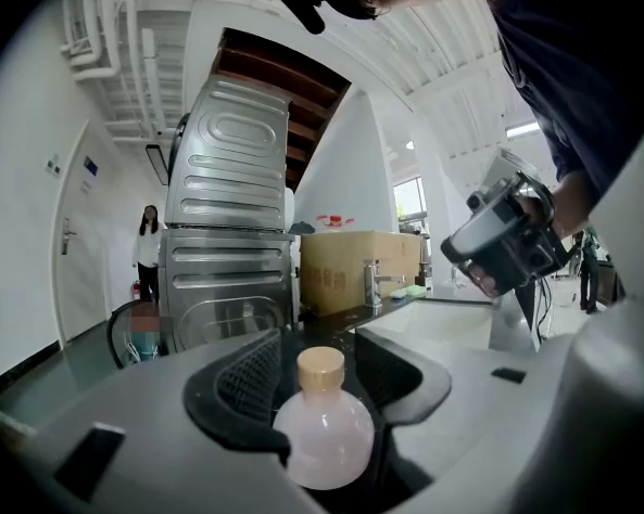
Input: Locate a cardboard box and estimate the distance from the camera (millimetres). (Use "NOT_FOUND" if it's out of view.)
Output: (354, 267), 694 mm
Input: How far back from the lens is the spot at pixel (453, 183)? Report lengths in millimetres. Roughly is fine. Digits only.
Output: 3077
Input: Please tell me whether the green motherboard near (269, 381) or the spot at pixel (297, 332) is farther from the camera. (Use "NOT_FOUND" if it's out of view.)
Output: NOT_FOUND
